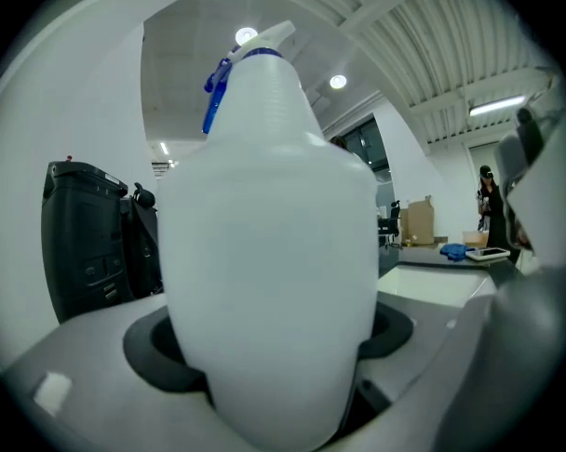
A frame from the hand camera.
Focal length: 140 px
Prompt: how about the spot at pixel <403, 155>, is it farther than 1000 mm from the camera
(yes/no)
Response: Yes.

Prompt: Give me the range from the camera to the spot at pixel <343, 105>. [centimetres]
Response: About 379.8 cm.

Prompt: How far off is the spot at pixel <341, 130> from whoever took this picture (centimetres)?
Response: About 442.9 cm.

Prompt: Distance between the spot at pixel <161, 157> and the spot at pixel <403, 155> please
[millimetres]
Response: About 9283 mm.

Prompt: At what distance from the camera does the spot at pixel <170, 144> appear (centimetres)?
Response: About 442.6 cm.

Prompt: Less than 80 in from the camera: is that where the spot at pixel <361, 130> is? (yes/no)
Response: No.

